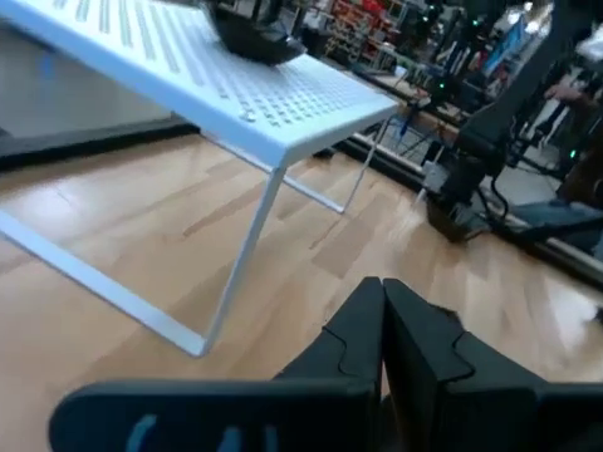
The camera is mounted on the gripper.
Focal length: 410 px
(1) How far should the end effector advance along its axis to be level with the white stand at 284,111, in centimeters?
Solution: about 15.1 centimeters
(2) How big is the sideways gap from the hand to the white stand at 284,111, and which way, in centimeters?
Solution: 4.9 centimeters left
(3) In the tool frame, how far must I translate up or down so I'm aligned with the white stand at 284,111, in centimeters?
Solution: 4.0 centimeters up
